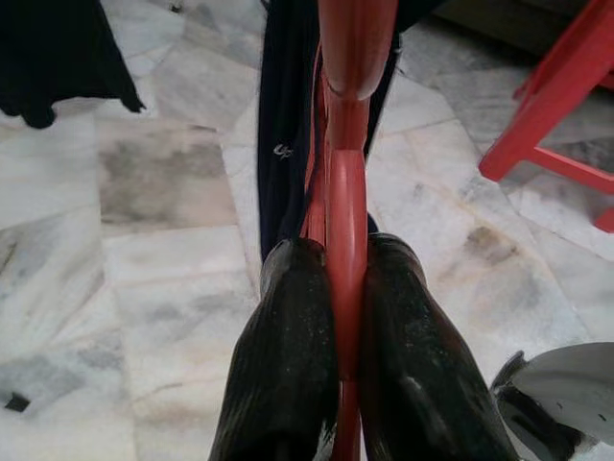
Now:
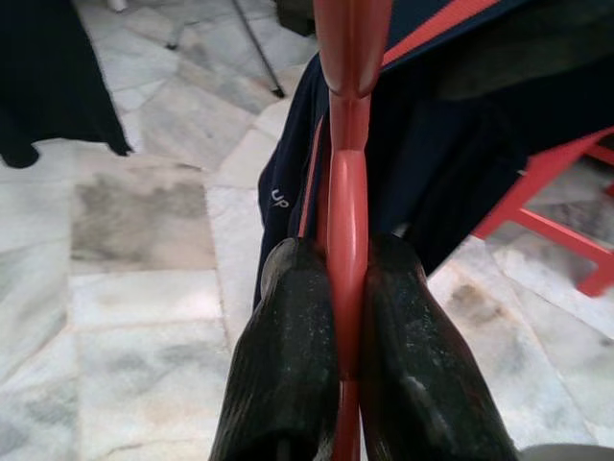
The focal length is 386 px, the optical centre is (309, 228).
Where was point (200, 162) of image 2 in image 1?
[214, 123]
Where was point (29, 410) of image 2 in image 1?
[81, 357]
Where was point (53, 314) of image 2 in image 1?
[91, 273]
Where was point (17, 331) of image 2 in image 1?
[62, 290]
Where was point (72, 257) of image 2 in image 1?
[103, 221]
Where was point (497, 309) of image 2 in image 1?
[512, 249]
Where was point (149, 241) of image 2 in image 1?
[172, 202]
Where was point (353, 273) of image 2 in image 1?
moved
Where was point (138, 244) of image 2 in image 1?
[163, 205]
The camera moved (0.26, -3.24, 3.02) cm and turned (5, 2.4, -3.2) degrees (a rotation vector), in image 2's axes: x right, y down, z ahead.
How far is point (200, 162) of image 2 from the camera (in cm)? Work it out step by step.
Match in image 1: (214, 123)
Lens distortion: small
With the camera's turn undone = (214, 123) rotated by (-5, -2.4, 3.2) degrees = (204, 152)
Disparity in y = 152 - 162 = -10 px
Pixels from centre = 152 - 228 = -76 px
Depth = (focal length * move down - pixels from centre * move ahead) / disparity = (386 * (-3.24) - (-76) * 3.02) / (-10) = (-1250.64 - (-229.52)) / (-10) = -1021.12 / (-10) = 102.1 cm
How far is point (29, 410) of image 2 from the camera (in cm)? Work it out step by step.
Match in image 1: (81, 357)
Lens distortion: small
With the camera's turn undone = (81, 357) rotated by (-5, -2.4, 3.2) degrees = (42, 385)
Disparity in y = 385 - 410 = -25 px
Pixels from centre = 385 - 228 = 157 px
Depth = (focal length * move down - pixels from centre * move ahead) / disparity = (386 * (-3.24) - 157 * 3.02) / (-25) = (-1250.64 - 474.14) / (-25) = -1724.78 / (-25) = 69.0 cm
